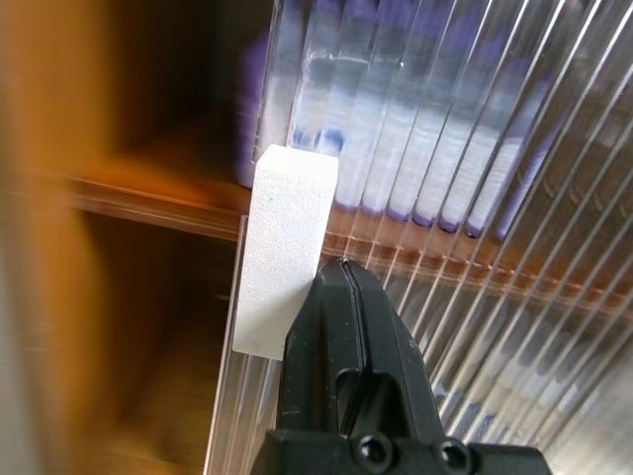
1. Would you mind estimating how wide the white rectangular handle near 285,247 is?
0.8 in
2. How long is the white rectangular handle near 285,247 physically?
2.3 in
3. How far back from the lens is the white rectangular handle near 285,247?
3.7 in
